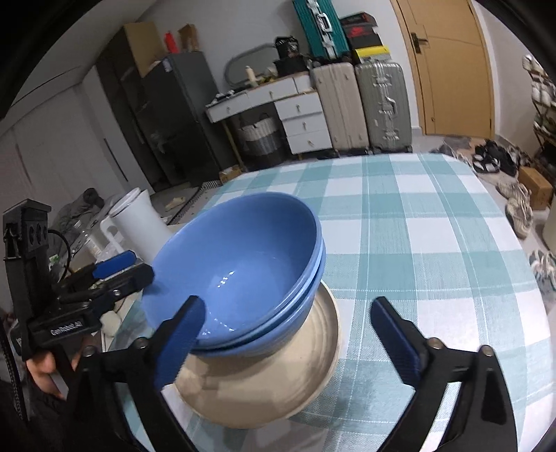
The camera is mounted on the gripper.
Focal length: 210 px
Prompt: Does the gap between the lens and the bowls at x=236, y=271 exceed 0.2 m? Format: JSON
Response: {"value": true}

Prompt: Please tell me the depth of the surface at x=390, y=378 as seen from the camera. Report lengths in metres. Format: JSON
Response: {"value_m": 0.167}

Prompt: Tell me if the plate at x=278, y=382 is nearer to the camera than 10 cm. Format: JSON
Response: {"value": false}

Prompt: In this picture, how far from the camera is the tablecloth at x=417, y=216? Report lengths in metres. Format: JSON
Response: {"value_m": 0.325}

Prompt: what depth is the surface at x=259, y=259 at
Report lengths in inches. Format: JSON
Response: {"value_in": 10.3}

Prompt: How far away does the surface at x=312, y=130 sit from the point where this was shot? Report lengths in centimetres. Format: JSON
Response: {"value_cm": 168.4}

